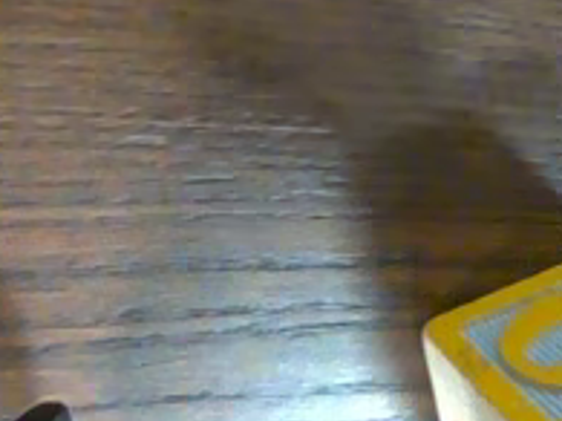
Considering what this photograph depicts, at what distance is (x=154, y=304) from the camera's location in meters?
0.109

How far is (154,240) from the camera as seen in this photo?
0.350ft

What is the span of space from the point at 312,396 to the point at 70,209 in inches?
1.53

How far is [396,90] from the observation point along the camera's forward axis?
4.30 inches

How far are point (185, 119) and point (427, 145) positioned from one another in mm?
30

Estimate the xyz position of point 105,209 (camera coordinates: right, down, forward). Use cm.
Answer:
(-1.9, 0.0, 10.4)

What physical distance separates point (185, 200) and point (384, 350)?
3.3 cm

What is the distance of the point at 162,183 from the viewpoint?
0.105m

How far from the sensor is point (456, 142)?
0.114m

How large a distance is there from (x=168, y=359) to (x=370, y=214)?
0.029 meters

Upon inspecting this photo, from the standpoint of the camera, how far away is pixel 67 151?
3.98 inches

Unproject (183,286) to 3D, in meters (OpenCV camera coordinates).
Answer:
(-0.011, 0.008, 0.110)

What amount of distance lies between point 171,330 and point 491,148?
44 millimetres

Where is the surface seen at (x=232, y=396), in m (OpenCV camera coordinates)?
(-0.006, 0.022, 0.116)

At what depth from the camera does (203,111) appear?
10.4 centimetres

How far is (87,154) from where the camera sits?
0.102 metres

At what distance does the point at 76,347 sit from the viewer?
0.109 meters
